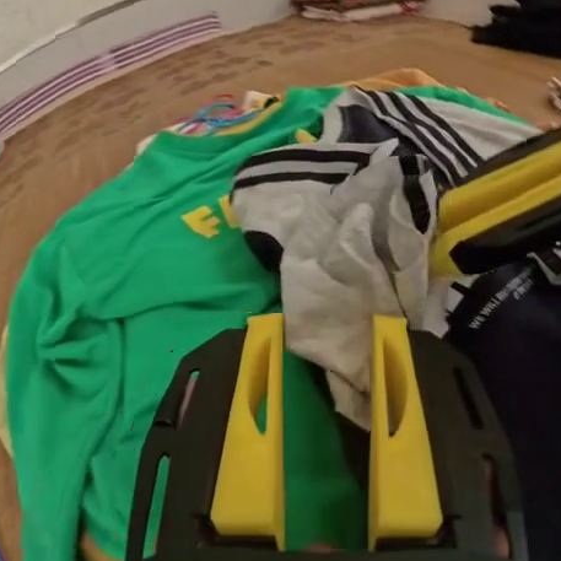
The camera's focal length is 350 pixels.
The difference in camera distance, pixel (516,273) minus pixel (103,490), is 4.2 cm.
The scene depth at pixel (134,430) is 19.6 cm.
Straight-line distance, pixel (103,490) to pixel (503,46): 149.3 cm.
The straight-line distance between pixel (516,273) and pixel (254,442) is 23.0 cm.
Seen from the camera, pixel (408,92) lies at a depth of 42.7 cm.
Pixel (254,442) has a depth from the camera of 7.5 cm.
Looking through the camera, pixel (118,399) is about 21.9 cm away.
